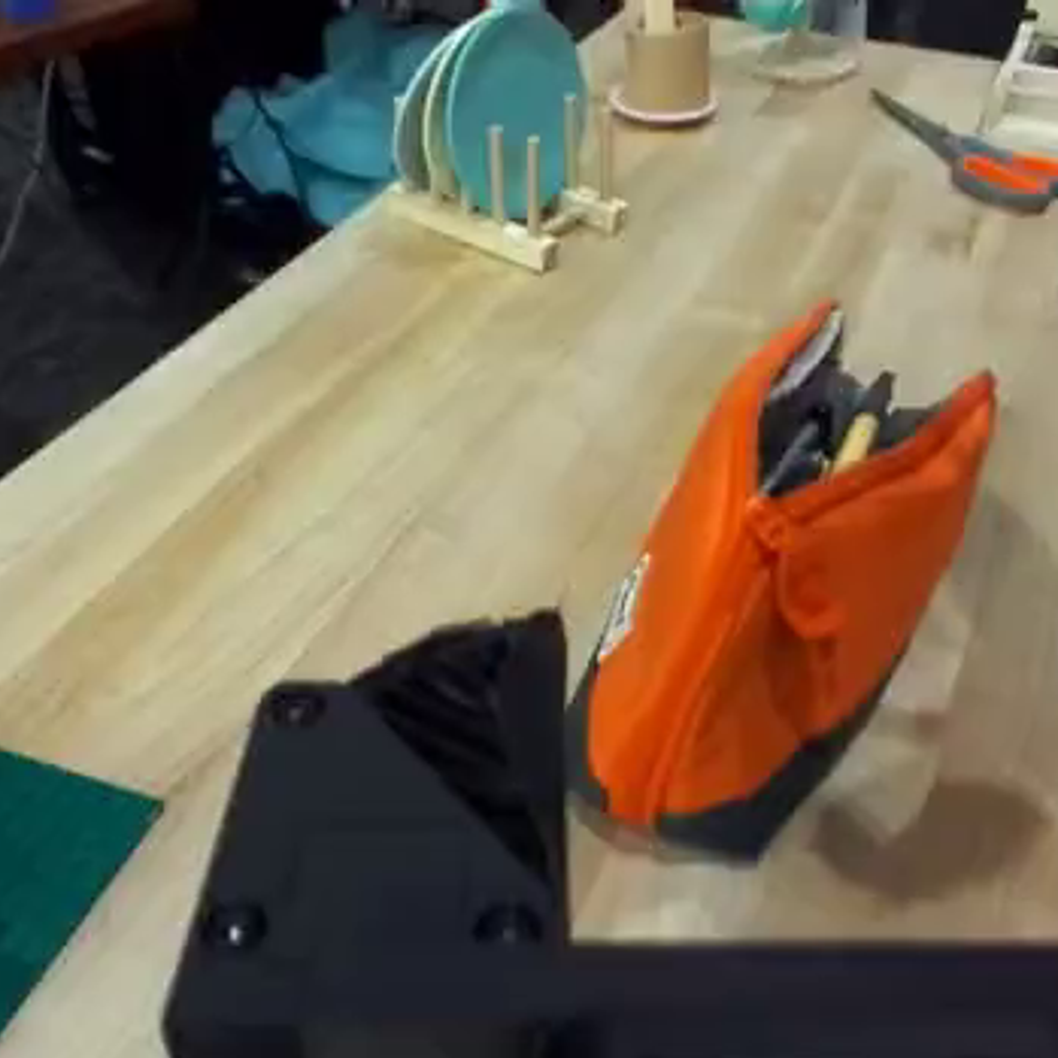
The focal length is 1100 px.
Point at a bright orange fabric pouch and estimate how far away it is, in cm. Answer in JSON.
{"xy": [774, 592], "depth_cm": 32.6}
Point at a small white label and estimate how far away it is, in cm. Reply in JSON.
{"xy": [626, 595], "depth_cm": 38.6}
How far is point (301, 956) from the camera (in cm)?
13.5
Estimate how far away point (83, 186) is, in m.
2.632
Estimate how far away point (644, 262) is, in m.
0.652
